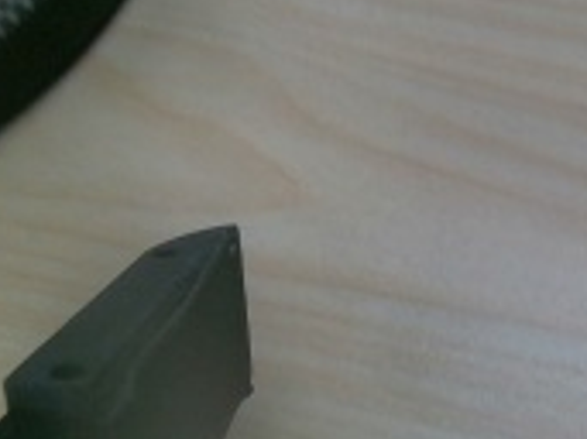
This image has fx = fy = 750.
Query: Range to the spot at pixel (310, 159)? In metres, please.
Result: Approx. 0.152 metres
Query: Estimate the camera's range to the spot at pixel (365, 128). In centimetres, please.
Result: Approx. 15.2 centimetres
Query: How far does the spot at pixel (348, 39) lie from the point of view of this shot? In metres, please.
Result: Approx. 0.162 metres
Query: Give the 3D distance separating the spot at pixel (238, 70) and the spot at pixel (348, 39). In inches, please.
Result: Approx. 1.0 inches
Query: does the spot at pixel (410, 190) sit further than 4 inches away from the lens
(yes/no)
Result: Yes
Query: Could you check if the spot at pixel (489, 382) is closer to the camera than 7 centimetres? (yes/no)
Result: No
